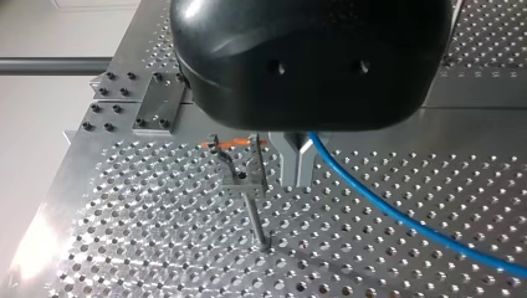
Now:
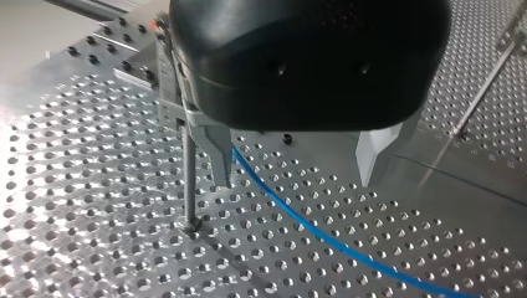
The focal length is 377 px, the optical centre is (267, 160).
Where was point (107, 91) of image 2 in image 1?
[137, 152]
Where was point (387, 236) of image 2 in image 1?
[417, 187]
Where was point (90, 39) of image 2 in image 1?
[94, 107]
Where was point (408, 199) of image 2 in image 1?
[421, 146]
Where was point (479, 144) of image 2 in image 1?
[463, 65]
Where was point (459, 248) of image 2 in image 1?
[476, 173]
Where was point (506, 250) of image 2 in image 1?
[514, 158]
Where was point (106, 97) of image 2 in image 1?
[140, 159]
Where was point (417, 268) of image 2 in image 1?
[449, 205]
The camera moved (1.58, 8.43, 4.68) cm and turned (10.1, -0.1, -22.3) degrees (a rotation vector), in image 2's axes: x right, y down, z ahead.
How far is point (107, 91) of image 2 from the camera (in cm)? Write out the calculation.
Match in image 1: (137, 152)
Lens distortion: small
Without the rotation = (137, 152) rotated by (-10.1, 0.1, 22.3) degrees = (138, 168)
Parallax in y = 168 - 91 = 77 px
Pixels from centre = 168 - 160 = 8 px
Depth = (focal length * move down - pixels from centre * move ahead) / parallax = (377 * 8.43 - 8 * 4.68) / 77 = (3178.11 - 37.44) / 77 = 3140.67 / 77 = 40.8 cm
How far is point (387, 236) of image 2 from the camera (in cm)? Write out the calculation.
Match in image 1: (417, 187)
Lens distortion: small
Without the rotation = (417, 187) rotated by (-10.1, 0.1, 22.3) degrees = (389, 312)
Parallax in y = 312 - 236 = 76 px
Pixels from centre = 312 - 160 = 152 px
Depth = (focal length * move down - pixels from centre * move ahead) / parallax = (377 * 8.43 - 152 * 4.68) / 76 = (3178.11 - 711.36) / 76 = 2466.75 / 76 = 32.5 cm
